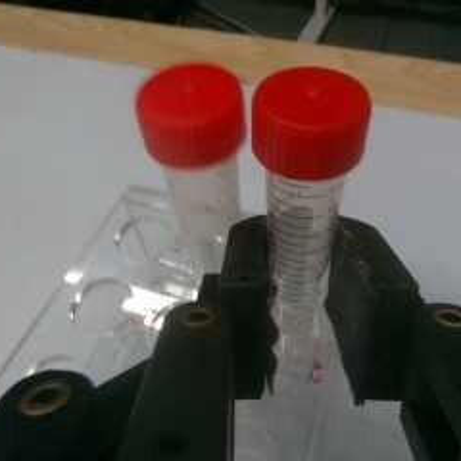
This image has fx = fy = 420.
- the red cap @ column 312, row 100 camera distance: 59 millimetres.
- width of the red cap @ column 312, row 100 in scene: 16 millimetres.
